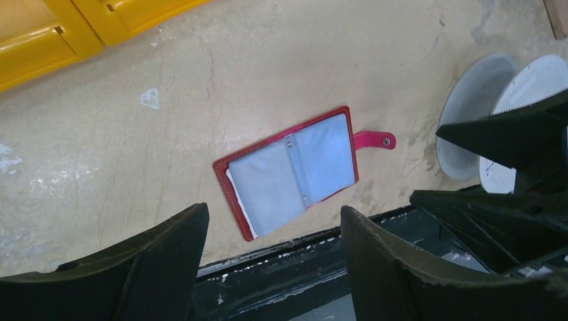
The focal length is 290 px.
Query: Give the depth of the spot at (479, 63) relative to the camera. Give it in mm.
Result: Looks like 403 millimetres.
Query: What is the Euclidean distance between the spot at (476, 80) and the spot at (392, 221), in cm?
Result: Somewhere around 23.9 centimetres.
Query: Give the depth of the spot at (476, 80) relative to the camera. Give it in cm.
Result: Close to 41.3 centimetres.
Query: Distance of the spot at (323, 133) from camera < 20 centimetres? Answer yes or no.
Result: no
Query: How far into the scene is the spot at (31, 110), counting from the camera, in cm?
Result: The camera is 20.0 centimetres from the spot at (31, 110).
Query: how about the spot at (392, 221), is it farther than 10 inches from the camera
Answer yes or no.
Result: yes
